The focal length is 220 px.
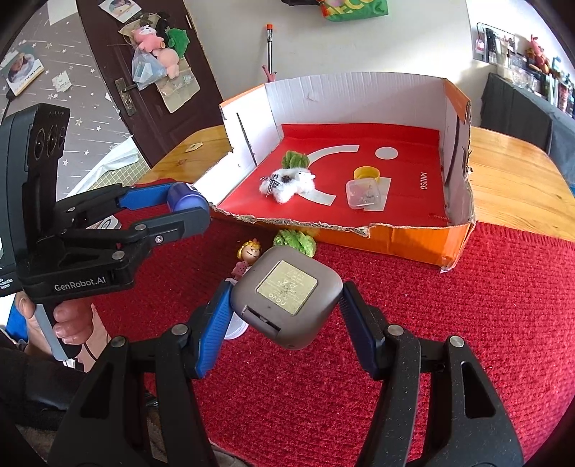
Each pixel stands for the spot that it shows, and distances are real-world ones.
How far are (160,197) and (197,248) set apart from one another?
89 millimetres

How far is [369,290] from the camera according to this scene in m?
0.158

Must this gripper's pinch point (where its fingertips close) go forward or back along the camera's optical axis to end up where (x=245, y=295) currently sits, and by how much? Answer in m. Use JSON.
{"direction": "back", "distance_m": 0.027}

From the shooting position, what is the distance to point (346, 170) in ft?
0.868

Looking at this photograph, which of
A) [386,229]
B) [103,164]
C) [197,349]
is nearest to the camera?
[197,349]

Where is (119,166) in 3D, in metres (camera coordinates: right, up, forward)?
(-0.890, 0.336, 0.905)

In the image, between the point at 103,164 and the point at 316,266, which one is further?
the point at 103,164

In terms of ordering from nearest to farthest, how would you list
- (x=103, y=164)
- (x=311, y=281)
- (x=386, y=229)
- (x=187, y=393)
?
(x=187, y=393), (x=311, y=281), (x=386, y=229), (x=103, y=164)

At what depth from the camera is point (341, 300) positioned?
0.352 feet

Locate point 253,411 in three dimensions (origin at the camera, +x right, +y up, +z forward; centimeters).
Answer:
(-2.3, -12.8, 11.5)

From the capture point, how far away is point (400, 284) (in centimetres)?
15.3

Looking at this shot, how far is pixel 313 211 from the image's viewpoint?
0.226m

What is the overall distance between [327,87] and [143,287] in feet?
1.212

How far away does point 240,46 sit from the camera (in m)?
1.086

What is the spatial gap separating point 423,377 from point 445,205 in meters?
0.161

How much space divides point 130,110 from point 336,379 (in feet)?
4.771

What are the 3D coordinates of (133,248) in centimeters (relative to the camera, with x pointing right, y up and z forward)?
(-8.0, -1.0, 9.6)

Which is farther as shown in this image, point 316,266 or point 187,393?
point 316,266

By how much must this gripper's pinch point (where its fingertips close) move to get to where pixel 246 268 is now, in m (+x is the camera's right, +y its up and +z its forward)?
(-0.035, 0.002, 0.060)

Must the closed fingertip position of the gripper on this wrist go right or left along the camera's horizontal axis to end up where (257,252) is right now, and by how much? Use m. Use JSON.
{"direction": "left", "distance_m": 0.027}

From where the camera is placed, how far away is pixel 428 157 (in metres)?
0.239

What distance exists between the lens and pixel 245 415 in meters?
0.113

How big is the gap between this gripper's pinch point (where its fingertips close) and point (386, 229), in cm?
7.3

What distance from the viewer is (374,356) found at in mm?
64

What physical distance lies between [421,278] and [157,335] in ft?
0.805

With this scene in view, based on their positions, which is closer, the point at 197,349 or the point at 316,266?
the point at 197,349

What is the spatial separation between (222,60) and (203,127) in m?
0.545
